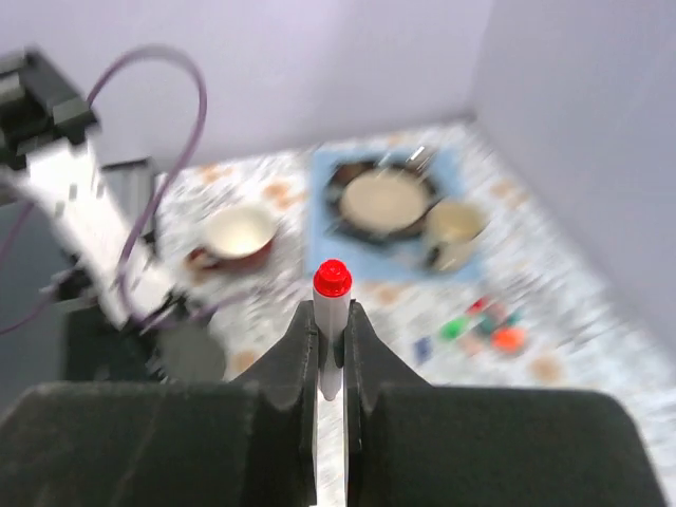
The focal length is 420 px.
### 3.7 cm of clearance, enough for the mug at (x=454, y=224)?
no

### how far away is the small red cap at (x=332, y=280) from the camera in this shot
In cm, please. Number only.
10.1

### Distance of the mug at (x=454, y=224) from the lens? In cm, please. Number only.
65.4

